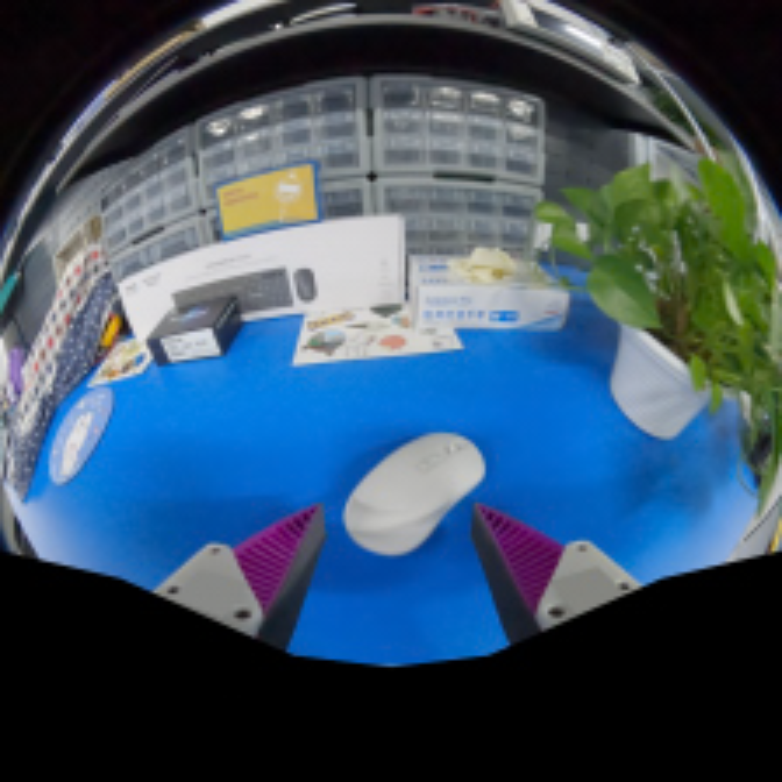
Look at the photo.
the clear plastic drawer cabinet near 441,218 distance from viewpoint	0.424 m
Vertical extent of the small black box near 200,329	0.053 m
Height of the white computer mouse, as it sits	0.029 m
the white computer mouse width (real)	0.056 m
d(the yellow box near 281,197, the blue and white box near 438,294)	0.250 m
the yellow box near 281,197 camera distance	0.327 m
